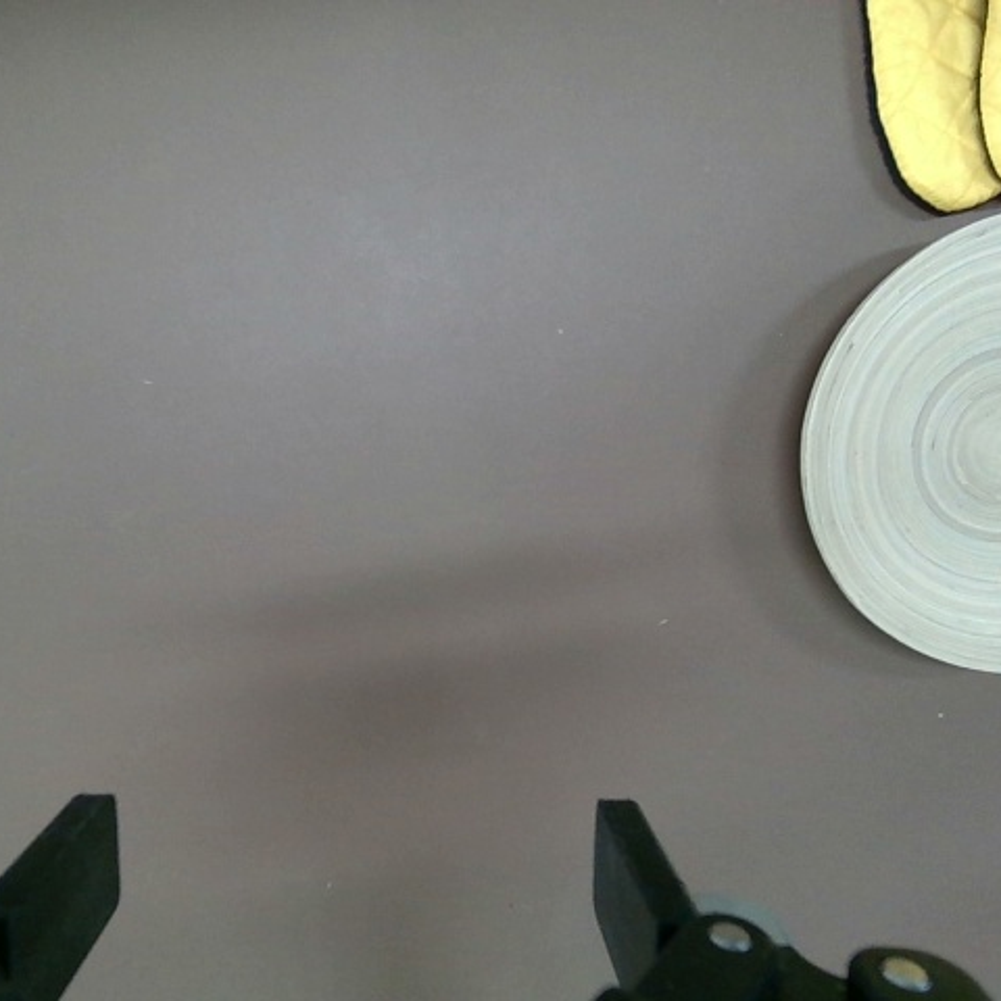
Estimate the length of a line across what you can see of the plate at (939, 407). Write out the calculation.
True span: about 27.1 cm
Edges: (936, 245), (936, 657)
Apparent span = 657 - 245 = 412 px
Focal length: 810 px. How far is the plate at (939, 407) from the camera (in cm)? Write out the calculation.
Distance = focal length * true span / apparent span = 810 * 27.1 / 412 = 53.3 cm
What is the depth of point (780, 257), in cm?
52.7
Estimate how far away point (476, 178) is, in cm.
52.3
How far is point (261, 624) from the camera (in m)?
0.569
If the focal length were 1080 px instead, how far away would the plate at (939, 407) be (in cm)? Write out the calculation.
Distance = focal length * true span / apparent span = 1080 * 27.1 / 412 = 71.0 cm
